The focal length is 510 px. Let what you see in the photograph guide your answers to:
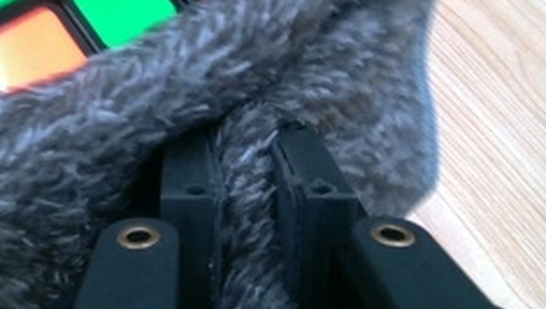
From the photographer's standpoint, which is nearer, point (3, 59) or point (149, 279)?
point (149, 279)

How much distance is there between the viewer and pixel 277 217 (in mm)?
89

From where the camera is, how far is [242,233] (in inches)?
3.45

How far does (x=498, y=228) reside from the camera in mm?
227

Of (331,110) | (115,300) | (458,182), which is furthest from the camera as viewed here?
(458,182)

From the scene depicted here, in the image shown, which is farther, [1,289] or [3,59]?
[3,59]

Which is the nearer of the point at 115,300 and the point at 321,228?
the point at 115,300

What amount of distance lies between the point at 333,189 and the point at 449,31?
0.23 meters

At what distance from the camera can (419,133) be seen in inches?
4.45

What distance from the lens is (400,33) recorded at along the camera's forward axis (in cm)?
11.2

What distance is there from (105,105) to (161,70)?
0.01 metres

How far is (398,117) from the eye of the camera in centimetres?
11.1

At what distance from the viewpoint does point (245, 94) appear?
0.09 meters

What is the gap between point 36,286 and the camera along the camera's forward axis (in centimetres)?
8.3

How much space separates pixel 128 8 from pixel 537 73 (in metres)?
0.25

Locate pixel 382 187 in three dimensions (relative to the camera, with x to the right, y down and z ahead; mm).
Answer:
(21, 6, 104)

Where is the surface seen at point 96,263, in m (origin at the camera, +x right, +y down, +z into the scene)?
(-0.022, 0.014, 0.062)

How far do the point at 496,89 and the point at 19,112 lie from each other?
0.809 feet

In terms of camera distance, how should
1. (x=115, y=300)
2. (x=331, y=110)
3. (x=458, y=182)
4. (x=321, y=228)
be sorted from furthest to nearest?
(x=458, y=182), (x=331, y=110), (x=321, y=228), (x=115, y=300)

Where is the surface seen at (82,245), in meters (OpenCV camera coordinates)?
(-0.033, 0.016, 0.084)

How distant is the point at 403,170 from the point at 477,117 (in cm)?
16.6

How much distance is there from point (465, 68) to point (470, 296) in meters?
0.23

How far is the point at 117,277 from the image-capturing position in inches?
2.35
